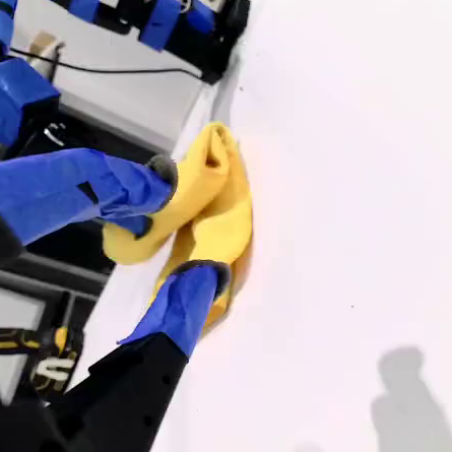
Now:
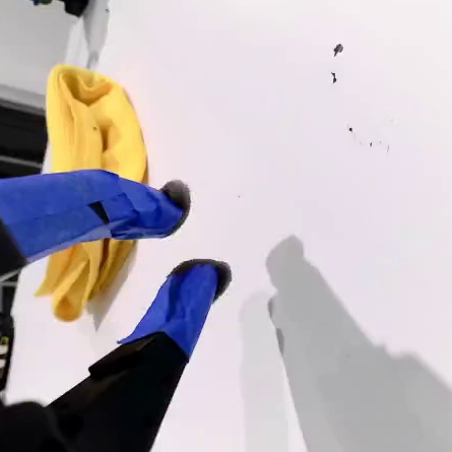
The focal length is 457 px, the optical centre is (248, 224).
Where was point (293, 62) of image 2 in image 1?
[438, 199]
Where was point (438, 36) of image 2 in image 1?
out of view
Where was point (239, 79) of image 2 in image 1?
[375, 196]
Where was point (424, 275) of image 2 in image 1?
out of view
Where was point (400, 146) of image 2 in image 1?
out of view
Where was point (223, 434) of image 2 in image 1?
out of view
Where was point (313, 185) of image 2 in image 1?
[442, 330]
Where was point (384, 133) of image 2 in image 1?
out of view
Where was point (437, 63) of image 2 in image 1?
out of view
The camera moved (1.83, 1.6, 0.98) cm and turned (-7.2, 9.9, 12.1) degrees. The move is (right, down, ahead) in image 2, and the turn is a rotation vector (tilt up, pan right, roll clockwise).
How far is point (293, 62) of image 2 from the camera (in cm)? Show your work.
In image 1: (438, 199)
Lens distortion: small
Without the rotation = (438, 199) rotated by (7.2, -9.9, -12.1) degrees = (339, 114)
Parallax in y = 114 - 62 = 52 px
Pixels from centre = 114 - 224 = -110 px
Depth = (focal length * move down - pixels from centre * move ahead) / parallax = (457 * 1.6 - (-110) * 0.98) / 52 = (731.2 - (-107.8)) / 52 = 839 / 52 = 16.1 cm
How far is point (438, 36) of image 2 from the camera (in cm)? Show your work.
In image 1: out of view, so can't triangulate
Depth by eye ~ 11.7 cm
